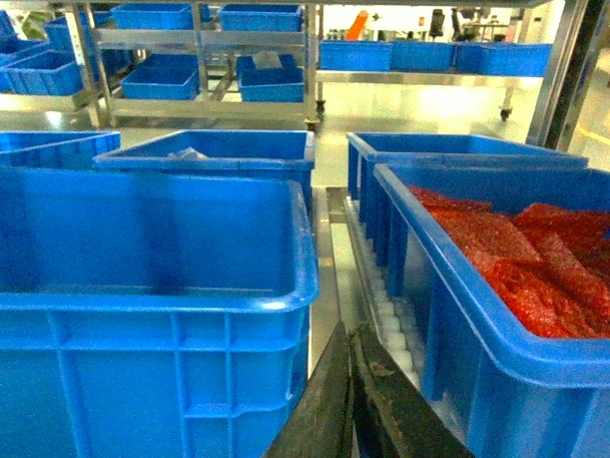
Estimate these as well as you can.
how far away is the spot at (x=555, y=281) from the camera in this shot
about 47 centimetres

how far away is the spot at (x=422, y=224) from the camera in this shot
about 34 centimetres

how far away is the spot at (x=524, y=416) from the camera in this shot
about 20 centimetres

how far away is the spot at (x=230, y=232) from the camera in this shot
about 53 centimetres

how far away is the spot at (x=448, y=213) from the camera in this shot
about 59 centimetres

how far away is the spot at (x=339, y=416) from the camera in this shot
about 7 centimetres

